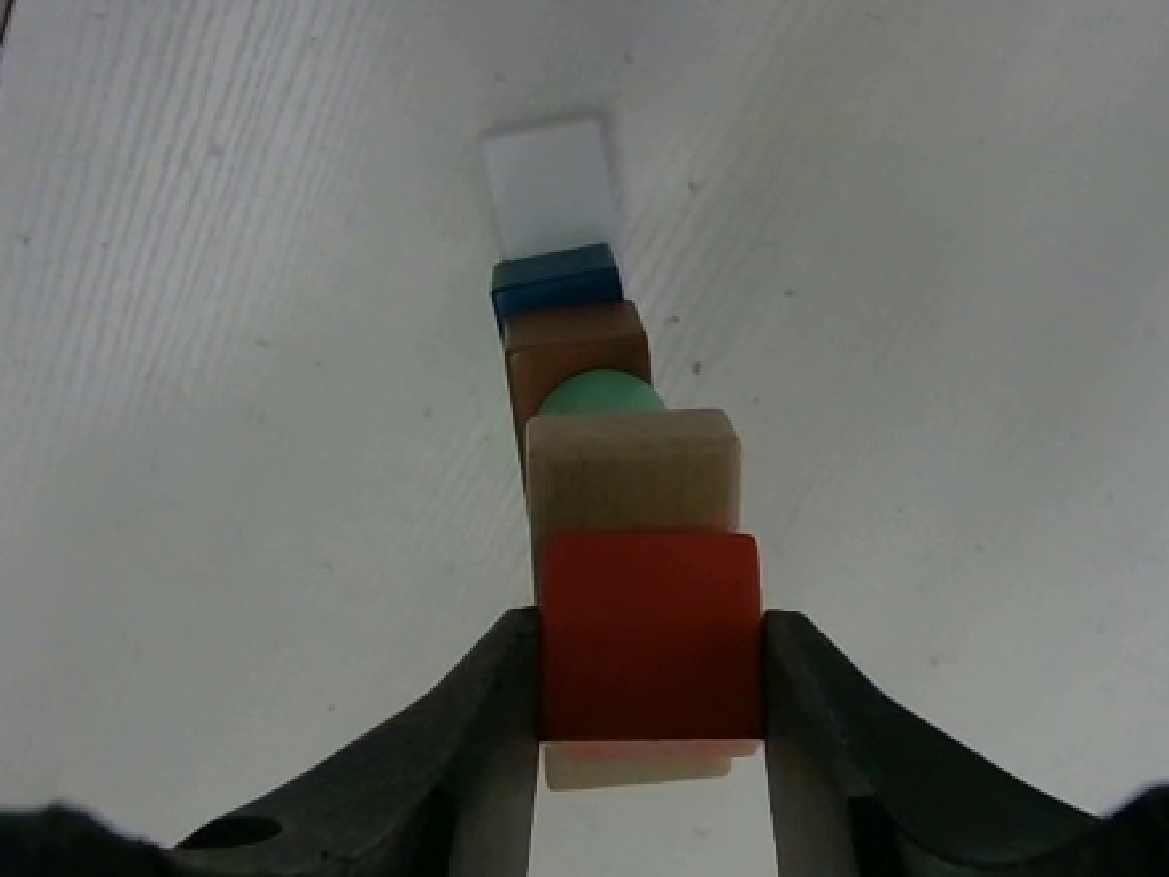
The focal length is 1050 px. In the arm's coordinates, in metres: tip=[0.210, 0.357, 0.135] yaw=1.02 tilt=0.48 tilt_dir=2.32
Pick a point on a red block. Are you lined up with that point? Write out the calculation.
Red block: pixel (649, 596)
Spot straight below the gripper: (660, 605)
Offset right in the picture ≈ -0.003 m
Offset up in the picture ≈ 0.004 m
Picture right, in the arm's axes = (cos(yaw), sin(yaw)) = (cos(1.02), sin(1.02)) = (0.523, 0.852)
Picture up, in the arm's axes = (-sin(yaw), cos(yaw)) = (-0.852, 0.523)
Move = offset right × picture right + offset up × picture up = -0.003 × (0.523, 0.852) + 0.004 × (-0.852, 0.523) = (-0.005, 0.000) m
Target = tip + move = (0.210, 0.357) + (-0.005, 0.000) = (0.205, 0.357) m
Length of the move = √((-0.005)² + 0.000²) = 0.005 m
Lined up (within 0.02 m)? 0.005 < 0.02, so yes
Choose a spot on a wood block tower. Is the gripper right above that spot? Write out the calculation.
Wood block tower: pixel (585, 357)
Spot straight below the gripper: (660, 605)
Offset right in the picture ≈ -0.005 m
Offset up in the picture ≈ 0.012 m
Picture right, in the arm's axes = (cos(yaw), sin(yaw)) = (cos(1.02), sin(1.02)) = (0.523, 0.852)
Picture up, in the arm's axes = (-sin(yaw), cos(yaw)) = (-0.852, 0.523)
Move = offset right × picture right + offset up × picture up = -0.005 × (0.523, 0.852) + 0.012 × (-0.852, 0.523) = (-0.013, 0.002) m
Target = tip + move = (0.210, 0.357) + (-0.013, 0.002) = (0.197, 0.359) m
Length of the move = √((-0.013)² + 0.002²) = 0.013 m
Lined up (within 0.02 m)? 0.013 < 0.02, so yes
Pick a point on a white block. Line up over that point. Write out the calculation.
White block: pixel (548, 176)
Spot straight below the gripper: (660, 605)
Offset right in the picture ≈ -0.010 m
Offset up in the picture ≈ 0.039 m
Picture right, in the arm's axes = (cos(yaw), sin(yaw)) = (cos(1.02), sin(1.02)) = (0.523, 0.852)
Picture up, in the arm's axes = (-sin(yaw), cos(yaw)) = (-0.852, 0.523)
Move = offset right × picture right + offset up × picture up = -0.010 × (0.523, 0.852) + 0.039 × (-0.852, 0.523) = (-0.038, 0.012) m
Target = tip + move = (0.210, 0.357) + (-0.038, 0.012) = (0.172, 0.369) m
Length of the move = √((-0.038)² + 0.012²) = 0.040 m
Lined up to begin with (within 0.02 m)? 0.040 ≥ 0.02, so no
